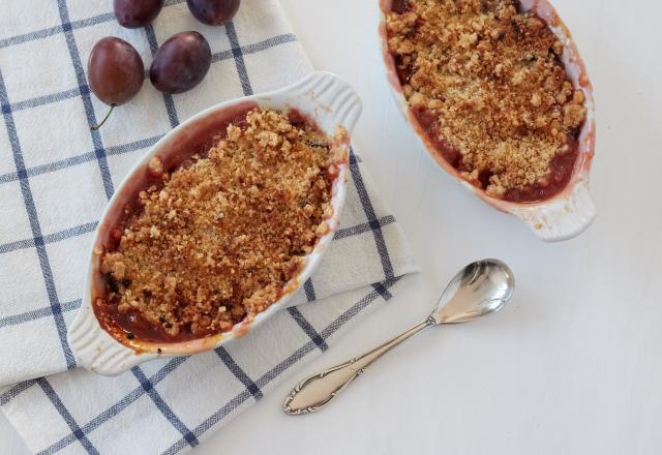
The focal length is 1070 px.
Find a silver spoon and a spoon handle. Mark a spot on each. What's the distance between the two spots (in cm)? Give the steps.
Silver spoon: at (450, 309), depth: about 60.4 cm
Spoon handle: at (339, 376), depth: about 59.7 cm
Difference across the image: about 7.2 cm
Depth difference = 60.4 - 59.7 = 0.7 cm
Total distance = sqrt(difference across the image^2 + depth difference^2) = sqrt(7.2^2 + 0.7^2) = 7.2 cm
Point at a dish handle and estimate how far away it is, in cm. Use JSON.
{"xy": [100, 346], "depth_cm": 53.3}
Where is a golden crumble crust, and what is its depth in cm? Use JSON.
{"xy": [224, 229], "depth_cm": 55.3}
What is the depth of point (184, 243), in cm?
54.9
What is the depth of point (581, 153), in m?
0.582
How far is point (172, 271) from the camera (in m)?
0.551
